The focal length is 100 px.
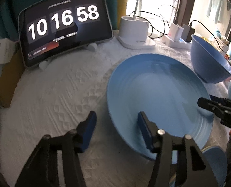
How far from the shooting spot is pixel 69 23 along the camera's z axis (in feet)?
0.53

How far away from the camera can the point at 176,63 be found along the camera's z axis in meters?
0.17

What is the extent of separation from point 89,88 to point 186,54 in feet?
1.03

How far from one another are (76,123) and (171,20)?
2402 mm

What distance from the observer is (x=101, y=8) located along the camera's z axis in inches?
6.77

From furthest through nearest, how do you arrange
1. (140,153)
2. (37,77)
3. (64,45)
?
(64,45), (37,77), (140,153)

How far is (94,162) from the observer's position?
9.2 cm

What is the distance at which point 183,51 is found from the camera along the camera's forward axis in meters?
0.24

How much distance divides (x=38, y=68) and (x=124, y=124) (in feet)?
0.76

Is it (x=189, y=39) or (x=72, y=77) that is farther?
(x=189, y=39)

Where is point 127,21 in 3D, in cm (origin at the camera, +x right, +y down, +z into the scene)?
(3.1, -18.6, 19.3)

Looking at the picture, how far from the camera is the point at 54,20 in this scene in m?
0.14

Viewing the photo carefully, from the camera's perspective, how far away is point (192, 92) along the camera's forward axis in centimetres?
14.6

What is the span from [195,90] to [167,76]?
0.07 m

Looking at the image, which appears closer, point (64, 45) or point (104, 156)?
point (104, 156)

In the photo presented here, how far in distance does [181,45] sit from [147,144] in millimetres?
343

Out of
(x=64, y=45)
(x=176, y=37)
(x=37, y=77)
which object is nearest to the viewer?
(x=37, y=77)

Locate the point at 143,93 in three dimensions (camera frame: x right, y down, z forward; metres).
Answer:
(0.043, 0.001, 0.145)

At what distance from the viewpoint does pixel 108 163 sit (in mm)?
92

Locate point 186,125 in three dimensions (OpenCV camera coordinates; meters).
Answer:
(0.114, 0.052, 0.116)

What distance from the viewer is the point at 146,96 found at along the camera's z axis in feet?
0.47

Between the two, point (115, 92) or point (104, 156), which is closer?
point (104, 156)

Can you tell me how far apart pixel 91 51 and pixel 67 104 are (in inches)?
5.51
